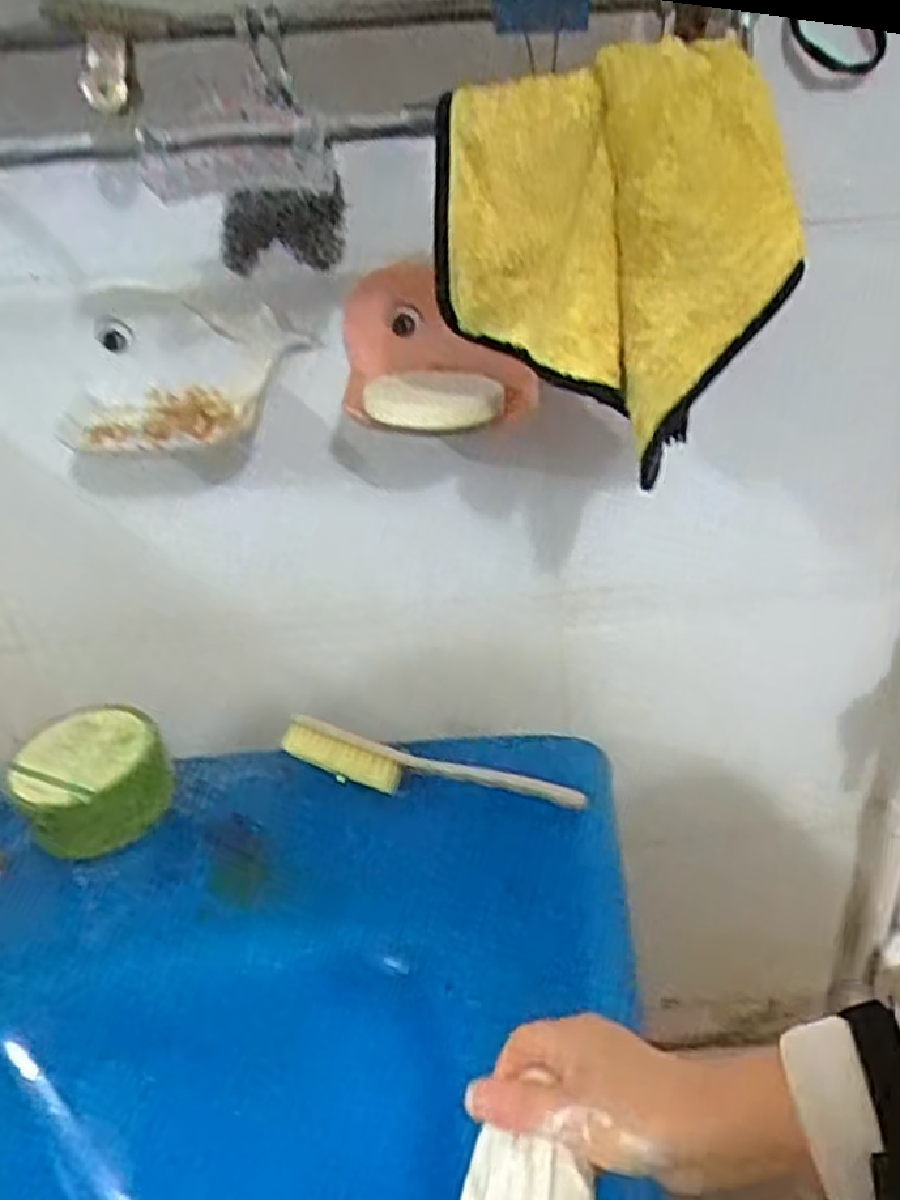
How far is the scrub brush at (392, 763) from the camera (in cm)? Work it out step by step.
Edge pixels: (285, 730), (581, 810)
Physical span across the view ~ 21.7 cm
Apparent span = sqrt((581 - 285)**2 + (810 - 730)**2) = 307 px
Focal length ~ 980 px
Distance from the camera = focal length * physical span / apparent span = 980 * 21.7 / 307 = 69.3 cm
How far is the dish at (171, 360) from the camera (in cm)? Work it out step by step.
Edge pixels: (96, 340), (315, 341)
Physical span across the view ~ 14.3 cm
Apparent span = sqrt((315 - 96)**2 + (341 - 340)**2) = 219 px
Distance from the camera = focal length * physical span / apparent span = 980 * 14.3 / 219 = 64.0 cm
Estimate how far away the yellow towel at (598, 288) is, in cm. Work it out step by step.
Edge pixels: (643, 43), (643, 491)
Physical span across the view ~ 22.3 cm
Apparent span = 491 - 43 = 448 px
Distance from the camera = focal length * physical span / apparent span = 980 * 22.3 / 448 = 48.8 cm
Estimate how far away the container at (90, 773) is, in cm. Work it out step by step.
Edge pixels: (25, 820), (164, 741)
Physical span across the view ~ 11.3 cm
Apparent span = sqrt((164 - 25)**2 + (820 - 741)**2) = 160 px
Distance from the camera = focal length * physical span / apparent span = 980 * 11.3 / 160 = 69.2 cm
